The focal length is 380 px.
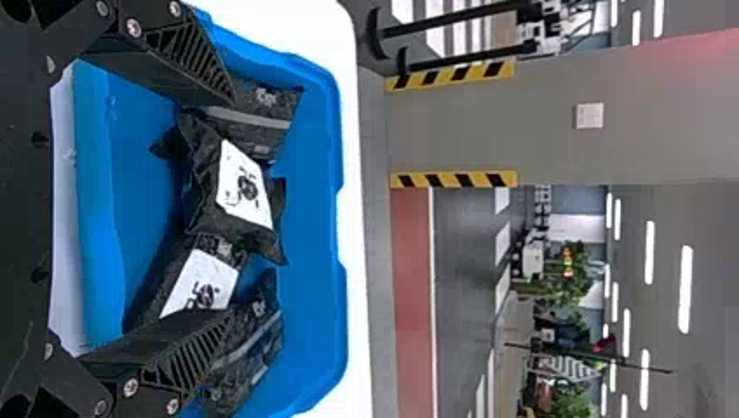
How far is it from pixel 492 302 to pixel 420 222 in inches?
154.10

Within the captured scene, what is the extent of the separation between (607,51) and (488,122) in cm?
66.7

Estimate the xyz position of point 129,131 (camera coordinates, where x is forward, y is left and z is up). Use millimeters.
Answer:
(273, 175, 56)

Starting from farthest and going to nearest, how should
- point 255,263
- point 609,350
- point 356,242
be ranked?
point 609,350, point 356,242, point 255,263

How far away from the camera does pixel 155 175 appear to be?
292mm

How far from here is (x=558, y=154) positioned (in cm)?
204.5

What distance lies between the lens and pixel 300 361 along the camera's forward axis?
1.299 feet

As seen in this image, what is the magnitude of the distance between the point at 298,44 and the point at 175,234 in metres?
0.279

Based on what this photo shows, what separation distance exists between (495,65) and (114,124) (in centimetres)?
222.9

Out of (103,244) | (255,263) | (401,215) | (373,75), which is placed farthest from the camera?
(401,215)

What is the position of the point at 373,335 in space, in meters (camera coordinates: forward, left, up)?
(2.298, -0.024, -0.781)

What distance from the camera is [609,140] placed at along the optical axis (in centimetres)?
193.3

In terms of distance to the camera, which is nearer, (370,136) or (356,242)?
(356,242)

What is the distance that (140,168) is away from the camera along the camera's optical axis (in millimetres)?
281

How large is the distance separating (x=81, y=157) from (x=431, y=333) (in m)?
3.513

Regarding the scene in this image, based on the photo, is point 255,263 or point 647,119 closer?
point 255,263

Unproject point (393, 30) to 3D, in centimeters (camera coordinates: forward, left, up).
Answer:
(235.9, -14.5, 111.4)

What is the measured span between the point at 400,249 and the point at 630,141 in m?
1.588

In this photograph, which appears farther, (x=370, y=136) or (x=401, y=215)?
(x=401, y=215)

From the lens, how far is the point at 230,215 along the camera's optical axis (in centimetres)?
27.1

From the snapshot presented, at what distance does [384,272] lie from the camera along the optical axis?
2432 millimetres

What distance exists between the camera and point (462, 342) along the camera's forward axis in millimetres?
4551

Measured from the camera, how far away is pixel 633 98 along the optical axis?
1871mm
